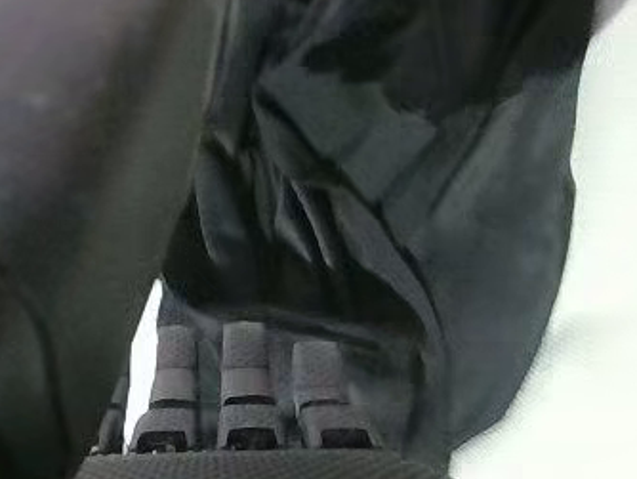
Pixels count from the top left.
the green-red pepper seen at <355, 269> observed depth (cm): not in this picture
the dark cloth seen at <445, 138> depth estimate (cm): 34.5
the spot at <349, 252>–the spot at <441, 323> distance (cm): 7.1
